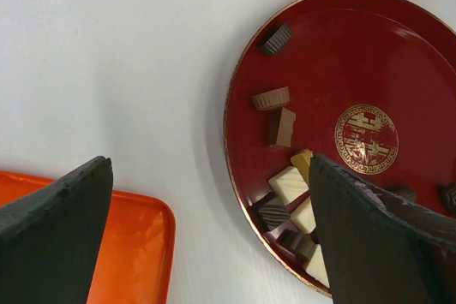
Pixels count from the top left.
Q1. Which half of a non-mirrored copy of this photo contains the orange lid, right or left?
1. right 2. left
A1. 2. left

Q2. To find the round tan emblem in a copy of this photo rotated 180 degrees, should you look on the left or right?
1. left 2. right
A2. 1. left

Q3. If someone viewed this photo upside down, would the round tan emblem look higher than the orange lid to them?
1. yes 2. no
A3. 2. no

Q4. In the unaltered camera image, is the orange lid to the left or right of the gripper?
1. left 2. right
A4. 1. left

